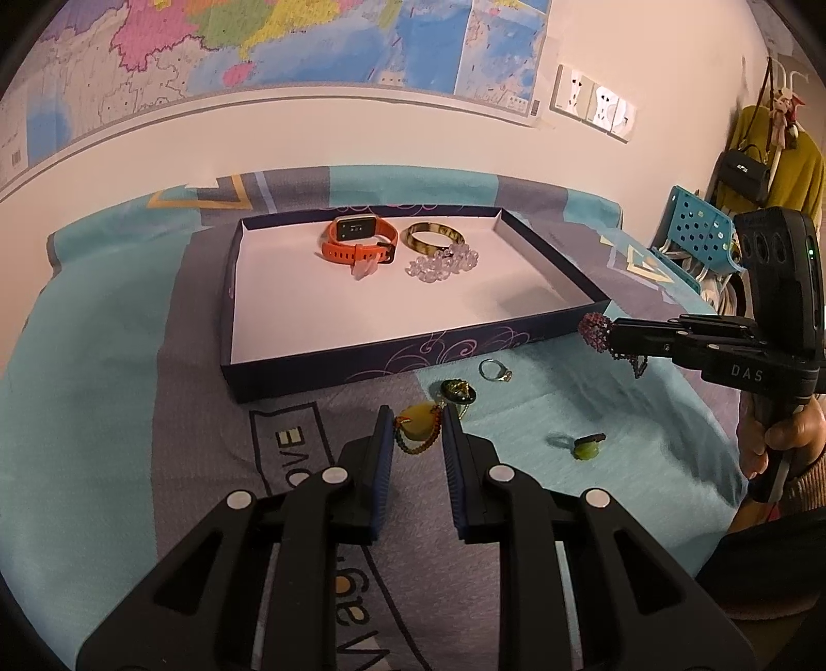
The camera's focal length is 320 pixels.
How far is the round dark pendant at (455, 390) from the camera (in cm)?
19.0
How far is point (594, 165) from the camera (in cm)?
49.8
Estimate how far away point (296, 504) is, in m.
0.067
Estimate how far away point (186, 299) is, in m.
0.208
